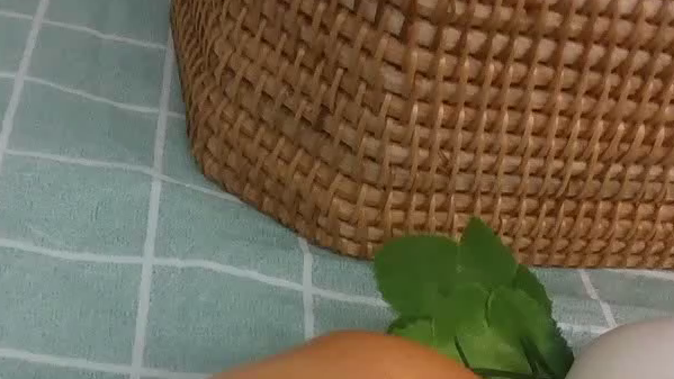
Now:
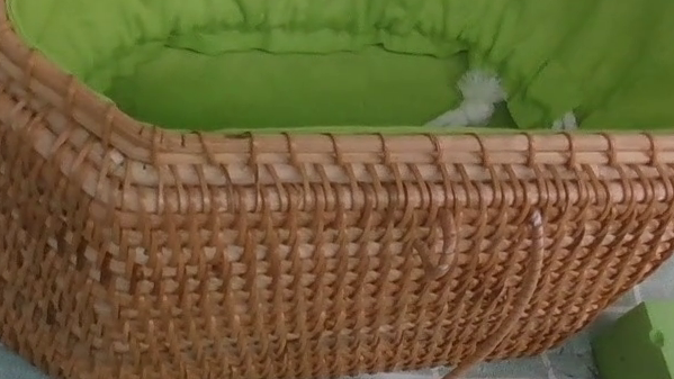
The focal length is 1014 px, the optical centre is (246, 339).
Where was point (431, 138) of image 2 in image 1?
out of view
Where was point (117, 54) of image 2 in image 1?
out of view
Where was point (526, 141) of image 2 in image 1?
out of view
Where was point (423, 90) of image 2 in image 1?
hidden
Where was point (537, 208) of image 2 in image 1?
out of view
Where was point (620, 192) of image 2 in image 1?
out of view
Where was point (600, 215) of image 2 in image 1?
out of view
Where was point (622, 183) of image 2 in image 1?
out of view
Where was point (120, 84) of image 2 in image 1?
hidden
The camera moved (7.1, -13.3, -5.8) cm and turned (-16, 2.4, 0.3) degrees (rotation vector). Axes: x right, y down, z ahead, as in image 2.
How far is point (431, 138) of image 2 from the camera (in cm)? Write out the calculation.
In image 1: out of view, so can't triangulate
Depth ≈ 27.8 cm
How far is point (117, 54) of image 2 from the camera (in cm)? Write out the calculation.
In image 1: out of view, so can't triangulate
Depth ≈ 39.6 cm
